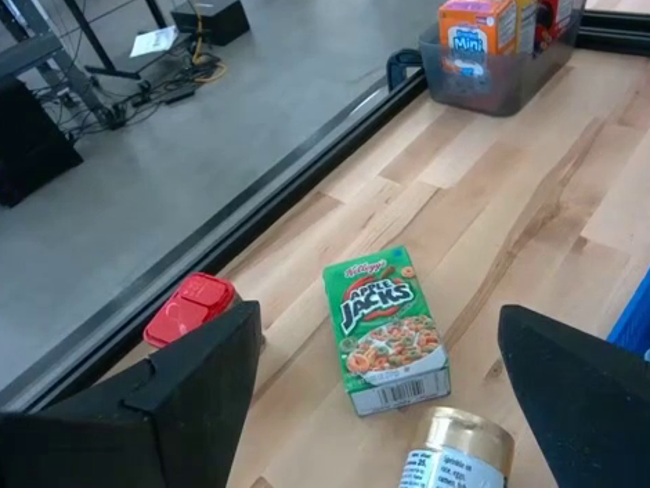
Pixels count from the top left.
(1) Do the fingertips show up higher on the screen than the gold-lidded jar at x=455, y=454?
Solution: yes
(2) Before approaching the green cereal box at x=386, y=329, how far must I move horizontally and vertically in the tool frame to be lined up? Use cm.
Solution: right by 2.4cm, then down by 12.1cm
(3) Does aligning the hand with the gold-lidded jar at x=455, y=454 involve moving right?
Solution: yes
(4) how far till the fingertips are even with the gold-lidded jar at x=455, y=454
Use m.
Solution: 0.101m
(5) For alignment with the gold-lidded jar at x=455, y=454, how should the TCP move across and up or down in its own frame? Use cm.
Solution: right by 5.5cm, then down by 14.4cm
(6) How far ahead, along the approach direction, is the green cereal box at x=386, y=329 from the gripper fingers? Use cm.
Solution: 19.7cm
